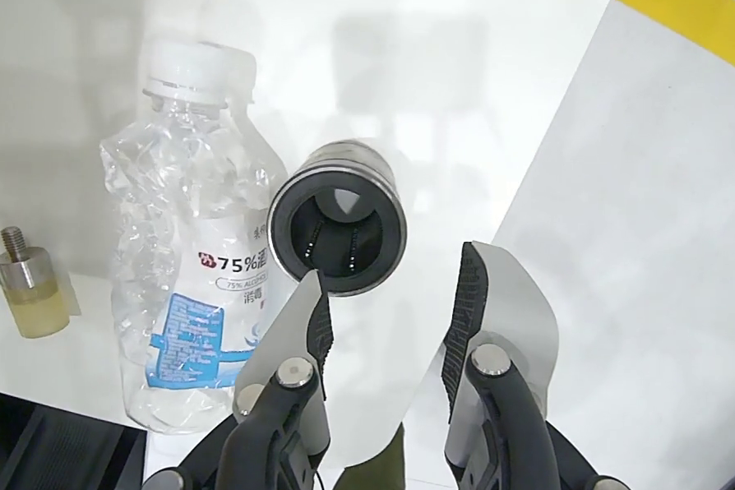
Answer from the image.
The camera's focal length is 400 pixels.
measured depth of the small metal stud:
21.0cm
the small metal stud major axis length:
6.1cm
